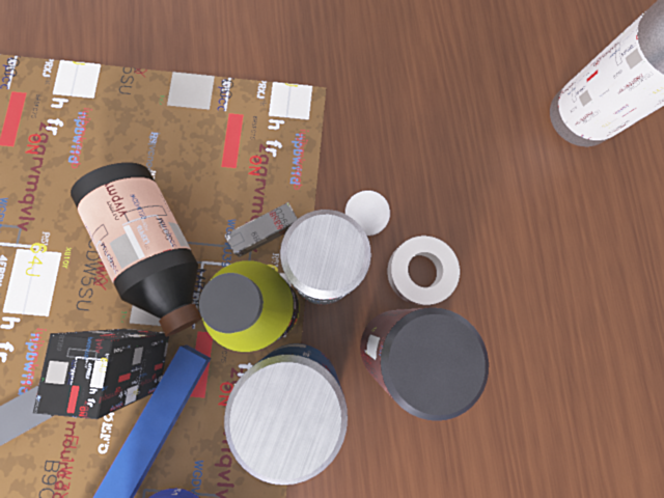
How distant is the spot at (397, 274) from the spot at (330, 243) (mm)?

134 millimeters

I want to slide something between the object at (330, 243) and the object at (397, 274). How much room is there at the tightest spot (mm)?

34 millimeters

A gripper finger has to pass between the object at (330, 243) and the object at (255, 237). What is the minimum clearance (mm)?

24 millimeters

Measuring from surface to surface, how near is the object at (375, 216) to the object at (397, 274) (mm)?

22 millimeters

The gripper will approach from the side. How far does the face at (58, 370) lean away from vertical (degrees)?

90°

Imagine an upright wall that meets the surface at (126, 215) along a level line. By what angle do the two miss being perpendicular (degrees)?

14°

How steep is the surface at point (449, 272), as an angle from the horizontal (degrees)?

0°

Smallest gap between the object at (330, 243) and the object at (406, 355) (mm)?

33 millimeters

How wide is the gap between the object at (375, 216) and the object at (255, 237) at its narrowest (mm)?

42 millimeters

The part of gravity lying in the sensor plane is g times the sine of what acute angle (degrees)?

10°

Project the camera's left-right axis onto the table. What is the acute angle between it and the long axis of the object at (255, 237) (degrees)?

29°

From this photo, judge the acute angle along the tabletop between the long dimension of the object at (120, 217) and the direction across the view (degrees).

60°

